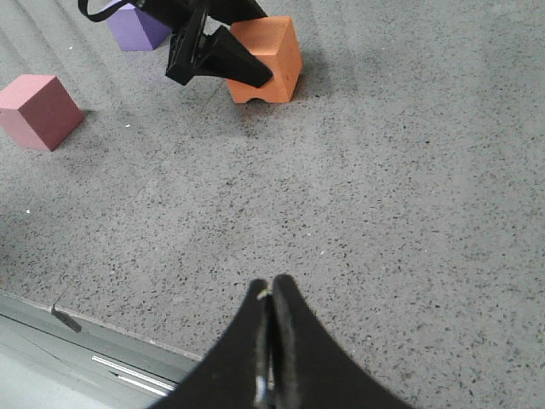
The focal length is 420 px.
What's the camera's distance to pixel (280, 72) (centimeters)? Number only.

40.0

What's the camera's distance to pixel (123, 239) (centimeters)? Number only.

35.3

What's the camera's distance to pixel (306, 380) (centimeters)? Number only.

6.7

